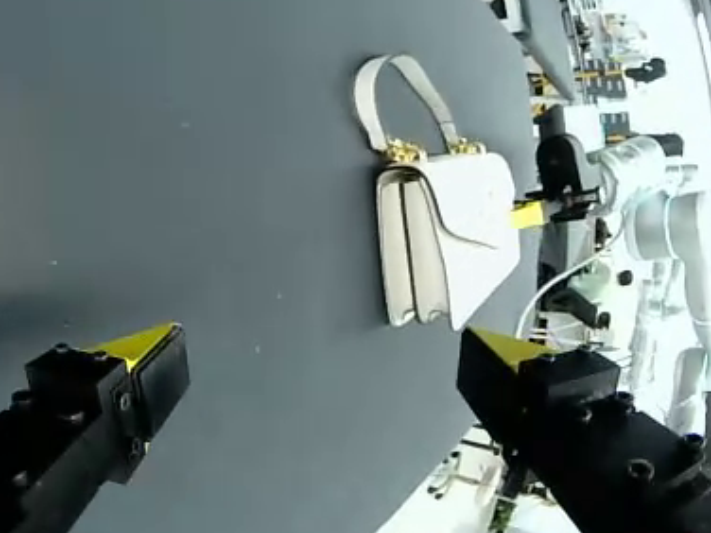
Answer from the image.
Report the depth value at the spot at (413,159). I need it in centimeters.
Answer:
30.2 cm
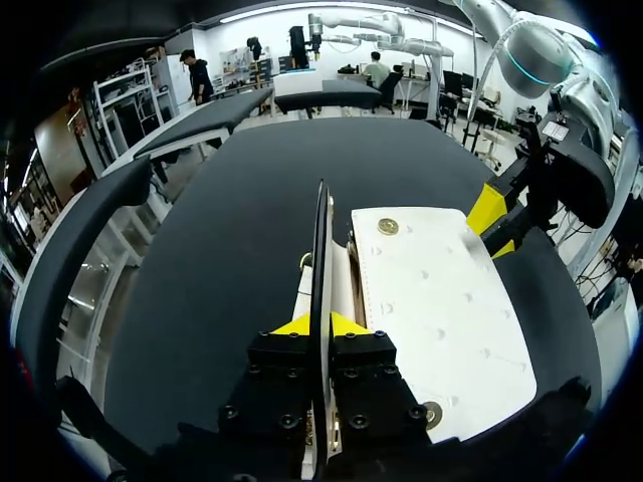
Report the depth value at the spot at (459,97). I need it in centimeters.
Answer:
148.8 cm
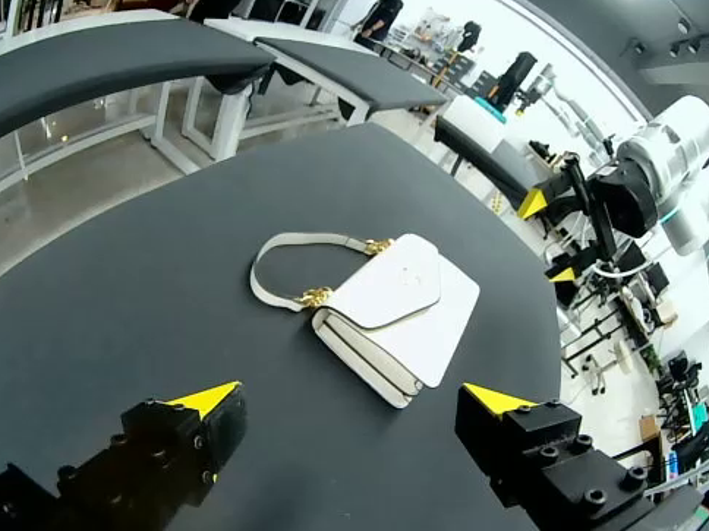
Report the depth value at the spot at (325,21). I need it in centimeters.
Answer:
320.5 cm
